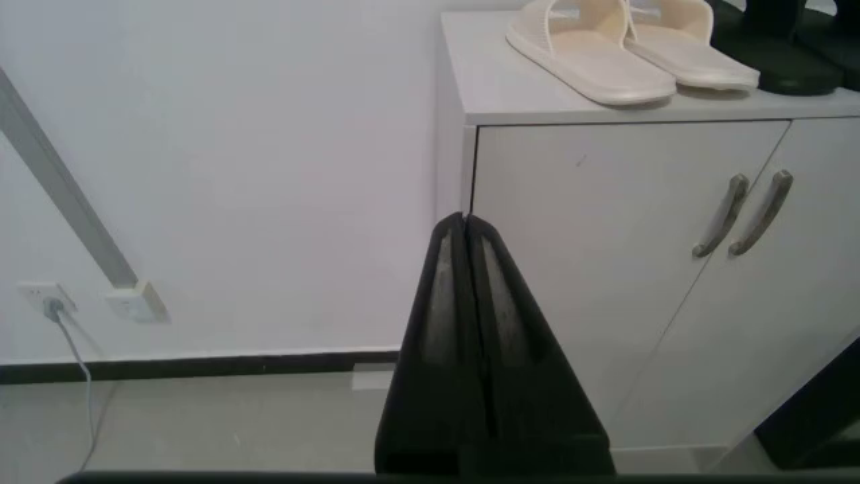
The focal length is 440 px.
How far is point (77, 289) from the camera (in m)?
0.855
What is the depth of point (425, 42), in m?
0.605
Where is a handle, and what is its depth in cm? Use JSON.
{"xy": [784, 179], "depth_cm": 40.4}
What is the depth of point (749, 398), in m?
0.707
